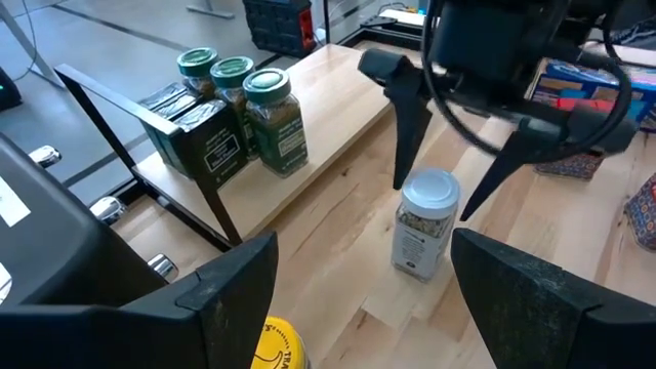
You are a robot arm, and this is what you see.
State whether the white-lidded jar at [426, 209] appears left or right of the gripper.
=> Right!
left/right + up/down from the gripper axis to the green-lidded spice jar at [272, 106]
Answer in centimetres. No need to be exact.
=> Go 7 centimetres left and 2 centimetres up.
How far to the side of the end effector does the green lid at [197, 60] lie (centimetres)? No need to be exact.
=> It's 15 centimetres left.
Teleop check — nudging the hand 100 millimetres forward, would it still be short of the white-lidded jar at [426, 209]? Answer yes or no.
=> yes
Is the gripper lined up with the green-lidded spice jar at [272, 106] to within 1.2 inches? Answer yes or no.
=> no
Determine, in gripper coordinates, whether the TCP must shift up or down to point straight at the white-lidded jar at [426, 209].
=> The gripper should go down.
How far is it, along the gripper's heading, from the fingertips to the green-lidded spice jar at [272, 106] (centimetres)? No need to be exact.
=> 23 centimetres from the fingertips.
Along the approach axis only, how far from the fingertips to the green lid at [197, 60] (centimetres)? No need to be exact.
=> That'd be 28 centimetres.
